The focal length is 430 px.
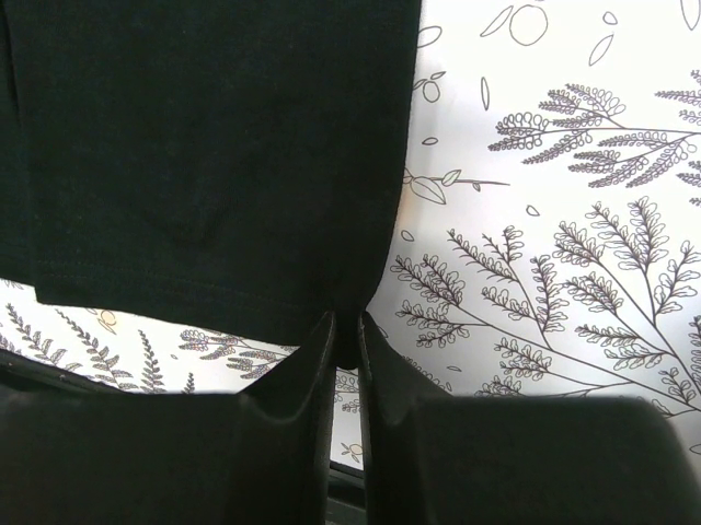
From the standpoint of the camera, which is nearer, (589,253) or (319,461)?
(319,461)

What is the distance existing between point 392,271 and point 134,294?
0.10 meters

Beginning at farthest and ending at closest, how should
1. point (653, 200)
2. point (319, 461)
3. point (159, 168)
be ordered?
1. point (159, 168)
2. point (653, 200)
3. point (319, 461)

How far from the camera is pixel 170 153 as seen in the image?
0.14 meters

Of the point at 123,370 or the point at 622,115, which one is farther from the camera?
the point at 123,370

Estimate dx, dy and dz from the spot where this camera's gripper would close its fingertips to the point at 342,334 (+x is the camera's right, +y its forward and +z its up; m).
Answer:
(-0.002, 0.003, -0.005)

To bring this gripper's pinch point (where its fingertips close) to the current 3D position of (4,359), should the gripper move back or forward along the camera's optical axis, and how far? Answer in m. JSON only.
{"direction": "forward", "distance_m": 0.066}

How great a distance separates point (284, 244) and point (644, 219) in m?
0.11

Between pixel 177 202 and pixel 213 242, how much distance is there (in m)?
0.02

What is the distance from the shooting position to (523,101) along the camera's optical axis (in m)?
0.11

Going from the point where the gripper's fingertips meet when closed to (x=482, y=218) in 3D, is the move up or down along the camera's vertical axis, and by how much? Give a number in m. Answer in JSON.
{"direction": "up", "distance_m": 0.034}

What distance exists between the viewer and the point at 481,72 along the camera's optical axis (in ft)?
0.38

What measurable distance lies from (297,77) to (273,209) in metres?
0.04

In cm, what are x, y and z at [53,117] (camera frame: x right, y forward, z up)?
(-10.2, 14.5, 5.1)

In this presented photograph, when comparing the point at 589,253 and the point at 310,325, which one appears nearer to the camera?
the point at 589,253

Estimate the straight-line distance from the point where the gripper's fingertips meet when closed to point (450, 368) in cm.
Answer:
4.0

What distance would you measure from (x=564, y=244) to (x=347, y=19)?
0.289ft

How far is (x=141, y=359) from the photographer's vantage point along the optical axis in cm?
18.8

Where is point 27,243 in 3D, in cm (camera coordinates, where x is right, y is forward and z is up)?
(-12.9, 16.9, 1.0)

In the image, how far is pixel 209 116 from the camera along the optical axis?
134 millimetres

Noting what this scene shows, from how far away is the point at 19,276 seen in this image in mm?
180

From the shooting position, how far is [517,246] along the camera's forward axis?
0.13 m

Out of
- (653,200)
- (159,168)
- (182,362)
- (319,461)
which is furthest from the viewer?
(182,362)

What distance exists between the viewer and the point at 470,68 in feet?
0.38

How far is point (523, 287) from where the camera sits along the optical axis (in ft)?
0.44

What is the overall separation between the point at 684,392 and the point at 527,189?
8.1cm

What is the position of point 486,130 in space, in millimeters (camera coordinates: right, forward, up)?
(38, 119, 38)
